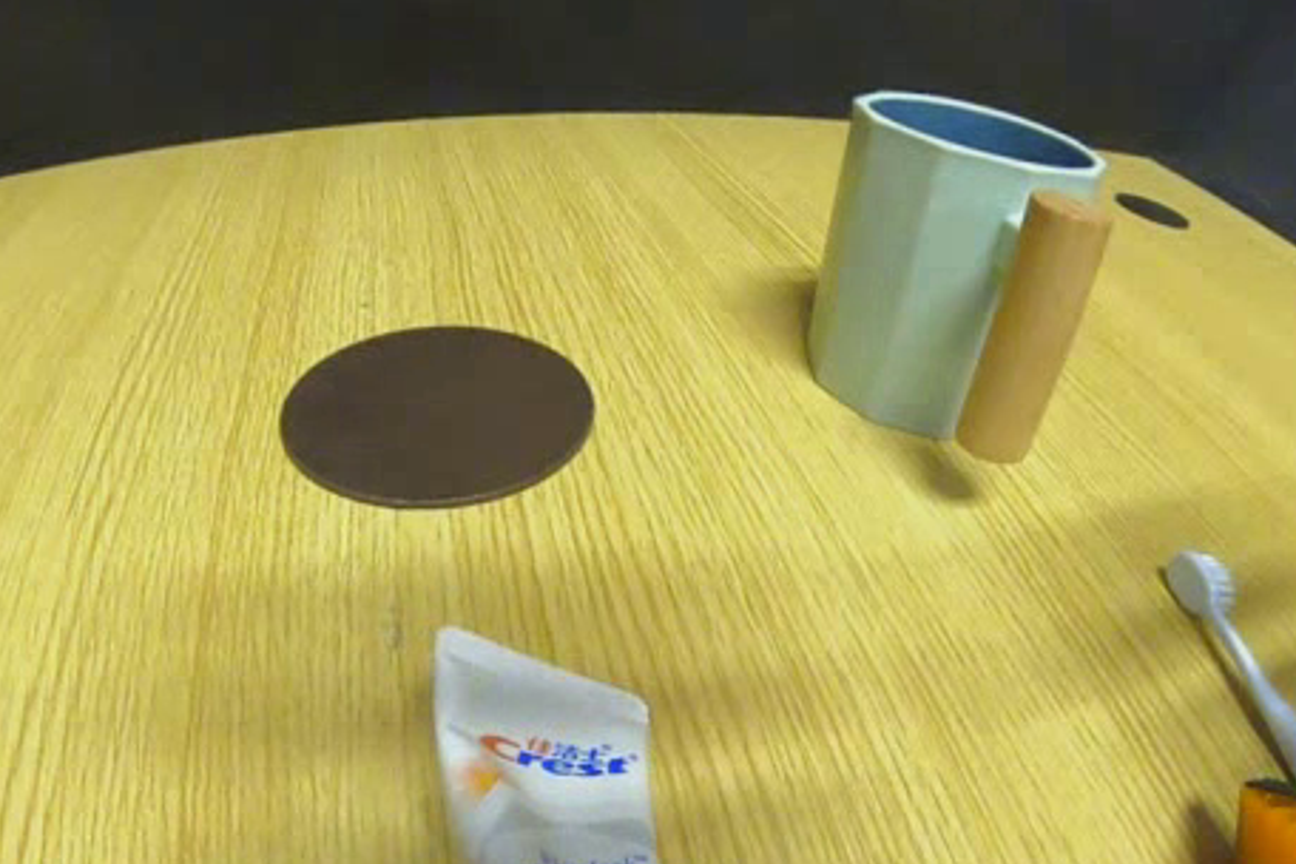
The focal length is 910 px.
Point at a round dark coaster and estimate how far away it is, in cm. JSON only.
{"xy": [433, 422], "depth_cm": 27.0}
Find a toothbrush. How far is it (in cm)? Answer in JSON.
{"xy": [1203, 584], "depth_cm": 22.1}
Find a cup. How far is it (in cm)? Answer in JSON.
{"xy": [950, 157], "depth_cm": 20.5}
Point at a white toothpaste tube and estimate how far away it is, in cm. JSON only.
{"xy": [532, 825], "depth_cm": 14.1}
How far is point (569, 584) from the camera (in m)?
0.228
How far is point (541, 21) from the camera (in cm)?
42.3
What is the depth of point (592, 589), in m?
0.227
